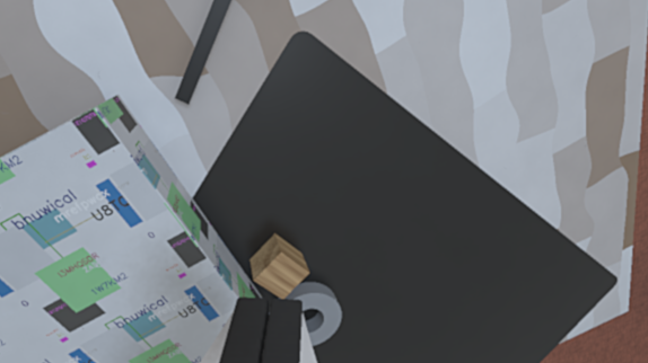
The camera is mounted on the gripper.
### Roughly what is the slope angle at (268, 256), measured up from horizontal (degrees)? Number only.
89

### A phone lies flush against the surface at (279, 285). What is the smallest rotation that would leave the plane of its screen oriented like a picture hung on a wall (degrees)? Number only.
90

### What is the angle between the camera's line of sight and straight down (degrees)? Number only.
25

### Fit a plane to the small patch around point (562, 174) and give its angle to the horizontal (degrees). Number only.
0

